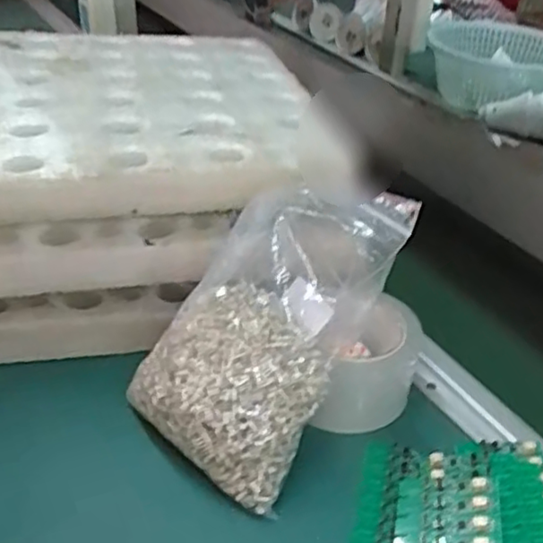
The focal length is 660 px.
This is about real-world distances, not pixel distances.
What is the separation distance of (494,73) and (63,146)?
792mm

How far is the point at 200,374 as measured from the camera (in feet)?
1.350

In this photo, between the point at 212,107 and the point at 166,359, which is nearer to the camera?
the point at 166,359

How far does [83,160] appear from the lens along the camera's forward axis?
48.0cm

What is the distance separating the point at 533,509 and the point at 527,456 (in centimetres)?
5.3

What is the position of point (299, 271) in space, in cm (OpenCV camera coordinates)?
(1.8, 0.0, 40.9)

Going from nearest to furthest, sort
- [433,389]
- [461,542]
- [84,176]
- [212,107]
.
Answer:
[461,542], [84,176], [433,389], [212,107]

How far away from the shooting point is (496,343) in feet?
2.122

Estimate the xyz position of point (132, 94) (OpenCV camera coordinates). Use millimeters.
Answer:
(-122, -155, 612)

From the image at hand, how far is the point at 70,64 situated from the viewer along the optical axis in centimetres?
66.8

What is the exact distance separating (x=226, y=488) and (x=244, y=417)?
2.06 inches

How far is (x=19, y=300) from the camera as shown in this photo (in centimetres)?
51.2

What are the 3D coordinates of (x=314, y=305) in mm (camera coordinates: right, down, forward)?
(27, 22, 408)

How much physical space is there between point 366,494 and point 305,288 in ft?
0.477

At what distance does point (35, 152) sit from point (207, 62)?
0.274 m

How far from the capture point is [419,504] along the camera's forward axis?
39.8 centimetres

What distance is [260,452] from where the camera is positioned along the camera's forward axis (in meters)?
0.406

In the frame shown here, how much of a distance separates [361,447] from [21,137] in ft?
1.114

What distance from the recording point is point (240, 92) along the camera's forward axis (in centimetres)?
62.3

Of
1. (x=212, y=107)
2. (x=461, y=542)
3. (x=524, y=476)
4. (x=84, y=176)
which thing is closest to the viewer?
(x=461, y=542)

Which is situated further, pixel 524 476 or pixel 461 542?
pixel 524 476

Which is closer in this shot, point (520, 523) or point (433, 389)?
point (520, 523)

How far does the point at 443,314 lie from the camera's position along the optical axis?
2.118 ft
